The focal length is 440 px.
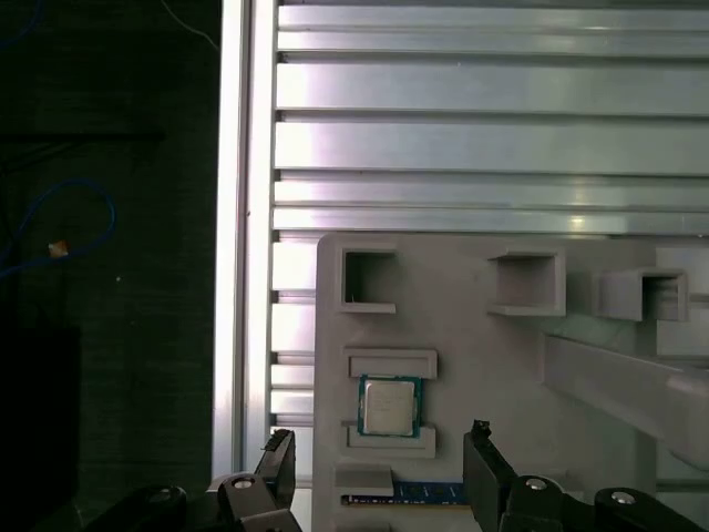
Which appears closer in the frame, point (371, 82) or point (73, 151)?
point (371, 82)

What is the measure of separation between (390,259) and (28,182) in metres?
1.280

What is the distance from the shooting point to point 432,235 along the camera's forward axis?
0.929 ft

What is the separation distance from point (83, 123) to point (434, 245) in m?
1.243

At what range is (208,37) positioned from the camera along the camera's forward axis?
1174mm

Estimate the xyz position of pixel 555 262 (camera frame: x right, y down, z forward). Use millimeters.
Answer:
(112, -6, 243)

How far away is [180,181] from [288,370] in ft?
3.322

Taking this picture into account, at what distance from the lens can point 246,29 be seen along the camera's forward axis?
11.61 inches

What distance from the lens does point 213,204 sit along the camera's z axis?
115.5cm

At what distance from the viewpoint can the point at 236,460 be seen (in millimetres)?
286

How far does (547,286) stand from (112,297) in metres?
1.173

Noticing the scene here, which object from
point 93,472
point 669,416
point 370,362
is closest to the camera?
point 669,416

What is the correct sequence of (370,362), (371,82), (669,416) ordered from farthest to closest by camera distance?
(371,82) > (370,362) > (669,416)

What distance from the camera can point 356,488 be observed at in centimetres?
25.5

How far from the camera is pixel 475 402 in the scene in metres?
0.278

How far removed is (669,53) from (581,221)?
0.419 ft

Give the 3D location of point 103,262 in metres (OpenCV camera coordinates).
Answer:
(-0.661, -0.026, 1.156)

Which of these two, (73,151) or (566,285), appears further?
(73,151)

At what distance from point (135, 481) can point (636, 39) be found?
134.1 cm

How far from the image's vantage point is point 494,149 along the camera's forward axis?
28.9cm

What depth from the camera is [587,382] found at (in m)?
0.222

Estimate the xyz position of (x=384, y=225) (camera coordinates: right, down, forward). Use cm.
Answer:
(2.1, -3.0, 28.9)

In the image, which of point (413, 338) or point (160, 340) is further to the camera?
point (160, 340)
